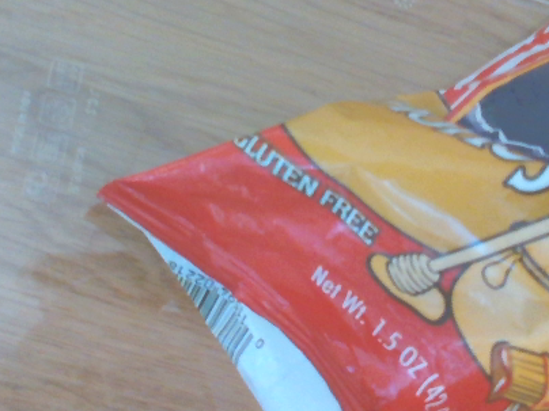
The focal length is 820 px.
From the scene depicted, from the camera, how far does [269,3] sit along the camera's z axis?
230 mm

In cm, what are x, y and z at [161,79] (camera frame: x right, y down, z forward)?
(-3.1, -3.4, 22.0)

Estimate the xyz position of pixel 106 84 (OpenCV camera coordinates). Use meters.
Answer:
(-0.044, -0.032, 0.216)

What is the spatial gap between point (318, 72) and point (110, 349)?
0.311 feet

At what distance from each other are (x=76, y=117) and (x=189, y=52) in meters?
0.04

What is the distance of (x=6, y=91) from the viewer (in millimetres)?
208

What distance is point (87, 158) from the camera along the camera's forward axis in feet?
0.70

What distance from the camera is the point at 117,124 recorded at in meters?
0.22

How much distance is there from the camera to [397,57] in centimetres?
24.1

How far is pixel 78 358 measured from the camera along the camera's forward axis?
21.0 cm

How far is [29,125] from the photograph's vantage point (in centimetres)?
21.0

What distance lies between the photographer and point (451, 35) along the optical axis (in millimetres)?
247

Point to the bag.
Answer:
(432, 289)

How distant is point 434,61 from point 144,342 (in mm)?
116

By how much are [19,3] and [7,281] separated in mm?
71
